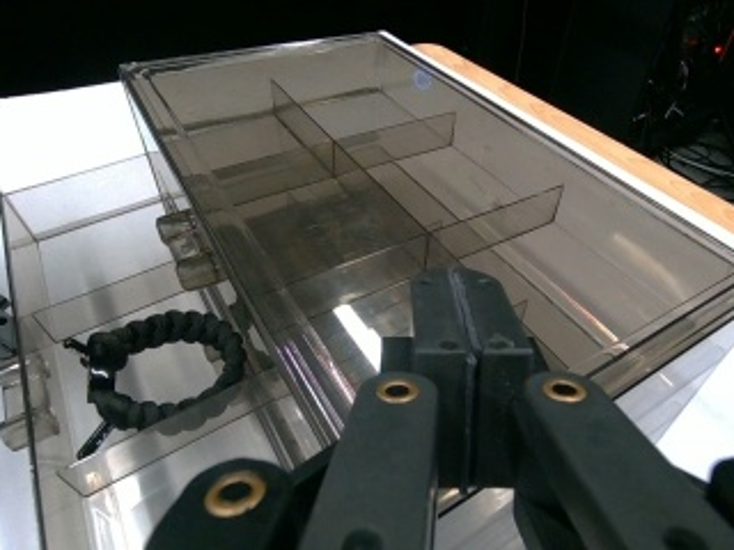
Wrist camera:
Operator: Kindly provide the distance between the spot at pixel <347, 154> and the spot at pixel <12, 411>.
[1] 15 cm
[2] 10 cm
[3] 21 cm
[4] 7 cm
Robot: 1
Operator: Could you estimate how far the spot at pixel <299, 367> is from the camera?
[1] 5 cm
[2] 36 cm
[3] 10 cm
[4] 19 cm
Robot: 3
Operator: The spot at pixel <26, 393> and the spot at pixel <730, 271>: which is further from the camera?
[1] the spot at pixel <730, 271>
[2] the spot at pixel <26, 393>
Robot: 2
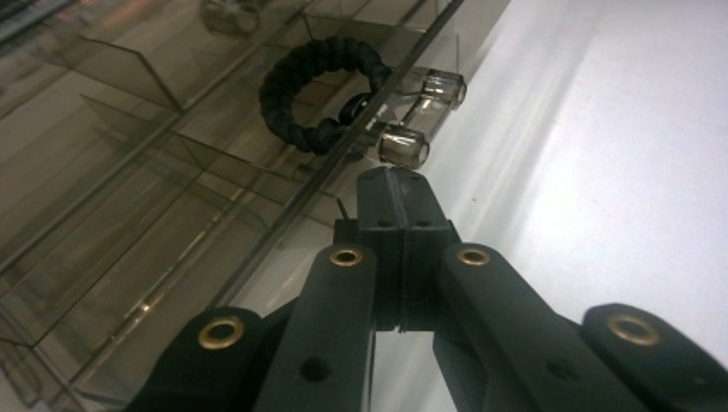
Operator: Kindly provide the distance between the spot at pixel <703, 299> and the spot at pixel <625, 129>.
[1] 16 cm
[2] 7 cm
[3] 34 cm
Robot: 2
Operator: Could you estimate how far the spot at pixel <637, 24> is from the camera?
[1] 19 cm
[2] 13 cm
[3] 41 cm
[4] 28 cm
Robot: 1
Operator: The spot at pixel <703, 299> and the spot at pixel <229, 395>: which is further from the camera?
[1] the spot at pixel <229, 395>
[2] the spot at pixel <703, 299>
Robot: 2
